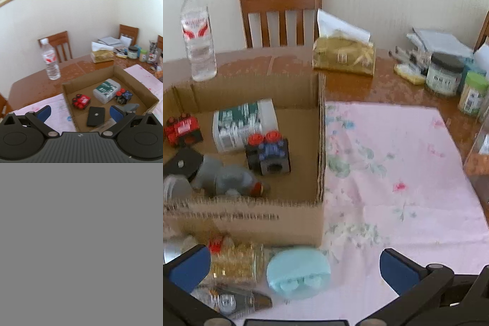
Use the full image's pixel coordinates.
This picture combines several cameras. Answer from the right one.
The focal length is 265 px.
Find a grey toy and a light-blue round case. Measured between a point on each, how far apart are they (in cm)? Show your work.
Grey toy: at (227, 179), depth ≈ 24.8 cm
Light-blue round case: at (298, 272), depth ≈ 22.9 cm
Difference in the image plane ≈ 10.9 cm
Depth difference = 24.8 − 22.9 = 1.9 cm
Straight-line distance = √(difference in the image plane² + depth difference²) = √(10.9² + 1.9²) = 11.1 cm
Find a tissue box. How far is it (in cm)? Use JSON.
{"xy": [344, 54], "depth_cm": 48.7}
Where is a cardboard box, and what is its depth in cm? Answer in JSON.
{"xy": [220, 217], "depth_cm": 22.4}
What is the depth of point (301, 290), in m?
0.23
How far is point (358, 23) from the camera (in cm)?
111.0
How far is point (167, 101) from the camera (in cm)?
37.3
